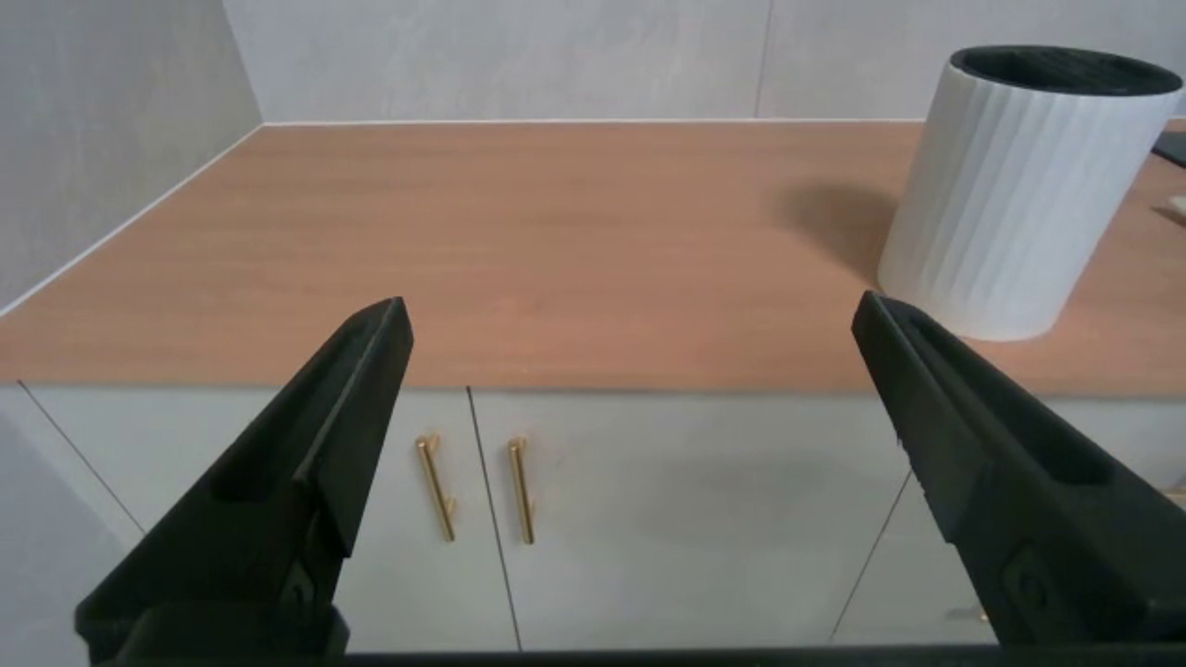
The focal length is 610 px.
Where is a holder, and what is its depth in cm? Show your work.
Position in the image: (1029, 186)
Edges: (926, 128), (1107, 225)
Size in the image = √((1107 - 926)² + (225 - 128)²) = 205 px
Real size ≈ 14.6 cm
Depth = focal length · real size / size in the image = 610 · 14.6 / 205 = 43.4 cm
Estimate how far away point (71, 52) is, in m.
0.641
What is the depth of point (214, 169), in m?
0.825
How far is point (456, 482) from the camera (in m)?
0.569
